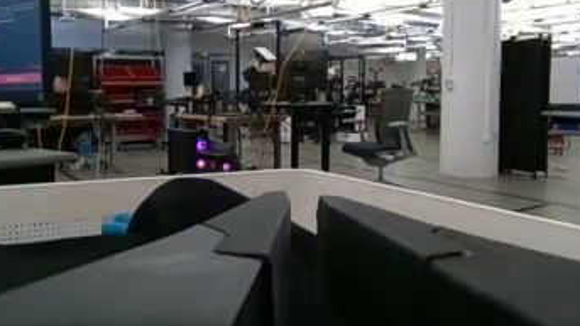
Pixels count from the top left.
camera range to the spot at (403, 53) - 6.08 m
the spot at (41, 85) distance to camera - 0.97 m
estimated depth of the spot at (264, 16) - 5.77 m
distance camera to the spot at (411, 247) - 0.07 m
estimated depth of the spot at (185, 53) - 5.66 m
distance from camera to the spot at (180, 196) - 0.43 m
